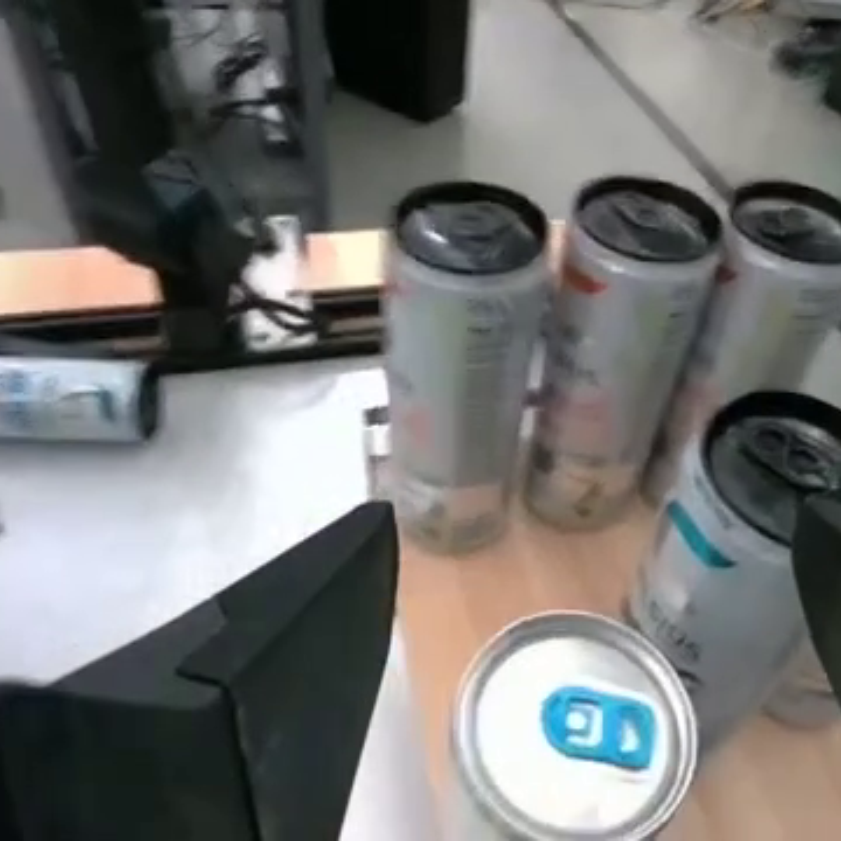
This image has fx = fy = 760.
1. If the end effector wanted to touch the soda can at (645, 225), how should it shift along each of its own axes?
3.3 centimetres right / 2.5 centimetres up / 18.0 centimetres forward
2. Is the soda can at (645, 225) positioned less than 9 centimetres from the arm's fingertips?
no
